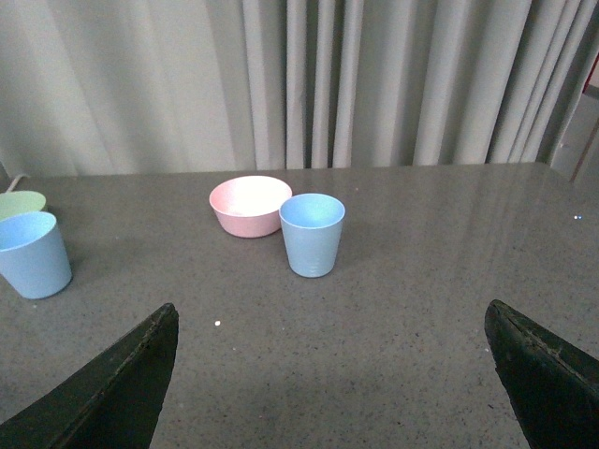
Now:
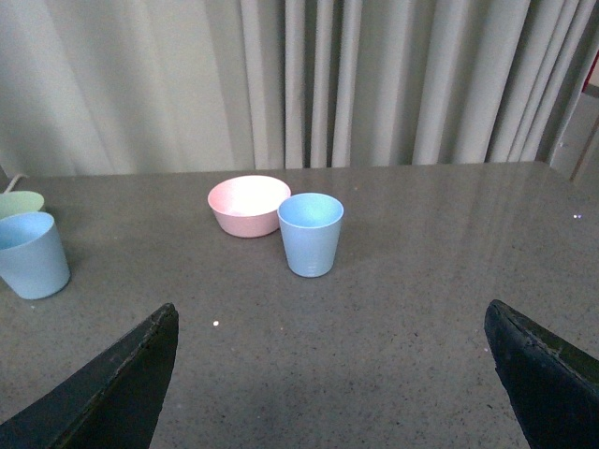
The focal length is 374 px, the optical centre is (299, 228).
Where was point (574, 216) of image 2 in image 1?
[574, 217]
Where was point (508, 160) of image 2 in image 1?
[509, 161]
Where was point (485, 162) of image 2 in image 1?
[486, 163]
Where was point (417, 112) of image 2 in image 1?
[418, 113]
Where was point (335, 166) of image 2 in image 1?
[336, 166]
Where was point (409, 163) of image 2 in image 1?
[410, 164]
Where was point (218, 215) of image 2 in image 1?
[219, 215]
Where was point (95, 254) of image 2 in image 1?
[97, 254]
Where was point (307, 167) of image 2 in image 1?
[308, 168]
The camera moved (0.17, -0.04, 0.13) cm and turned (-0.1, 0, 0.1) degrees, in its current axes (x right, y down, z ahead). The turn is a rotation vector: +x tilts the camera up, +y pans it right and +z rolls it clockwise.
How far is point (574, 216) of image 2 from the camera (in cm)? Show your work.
Match in image 1: (574, 217)
Lens distortion: small
Corrected for the turn = (574, 217) rotated by (0.1, 0, -0.1) degrees = (574, 216)
Shift in x = 574 − 574 = 0 px, too small to triangulate
Depth by eye ≈ 56.4 cm
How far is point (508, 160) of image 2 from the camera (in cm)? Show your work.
Match in image 1: (509, 161)
Lens distortion: small
Corrected for the turn = (509, 161) rotated by (0.1, 0, -0.1) degrees = (509, 160)
Shift in x = 509 − 508 = 1 px, too small to triangulate
Depth by eye ≈ 72.5 cm
